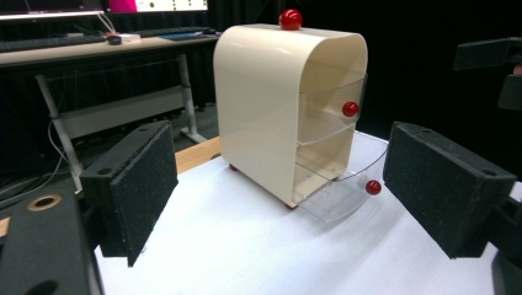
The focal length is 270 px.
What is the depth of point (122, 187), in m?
0.066
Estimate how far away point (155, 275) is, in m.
0.267
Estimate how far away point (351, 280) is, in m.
0.260
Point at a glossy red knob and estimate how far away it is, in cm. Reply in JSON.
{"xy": [291, 17], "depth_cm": 29.9}
